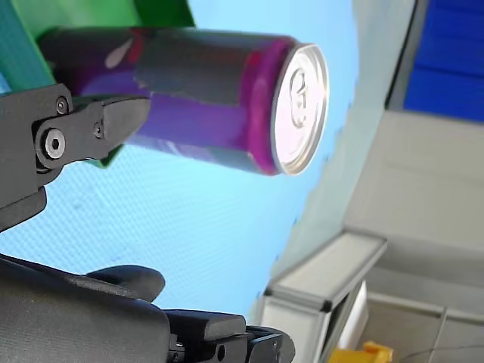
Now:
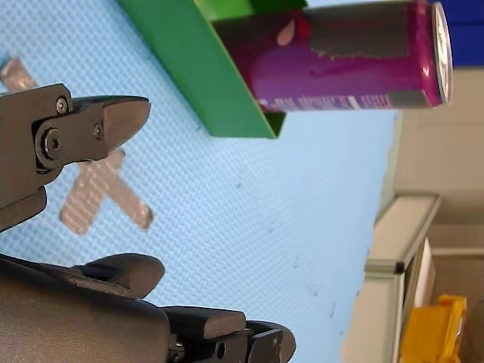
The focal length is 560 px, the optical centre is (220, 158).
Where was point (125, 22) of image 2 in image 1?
out of view
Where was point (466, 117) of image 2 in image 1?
[433, 168]
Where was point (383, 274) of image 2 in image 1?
[312, 306]
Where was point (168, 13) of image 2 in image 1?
out of view
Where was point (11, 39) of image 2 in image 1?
out of view
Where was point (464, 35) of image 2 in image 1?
[451, 86]
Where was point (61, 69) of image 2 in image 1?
out of view
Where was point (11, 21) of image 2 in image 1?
out of view
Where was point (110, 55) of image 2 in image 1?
out of view
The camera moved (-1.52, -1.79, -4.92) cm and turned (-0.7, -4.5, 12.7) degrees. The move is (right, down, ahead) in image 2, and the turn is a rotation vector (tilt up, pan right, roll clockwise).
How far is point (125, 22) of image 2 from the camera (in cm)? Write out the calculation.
Match in image 1: out of view, so can't triangulate
Estimated depth ≈ 26.1 cm
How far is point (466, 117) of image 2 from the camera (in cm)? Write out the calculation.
Match in image 1: (433, 168)
Lens distortion: too large to triangulate
Estimated depth ≈ 168.8 cm
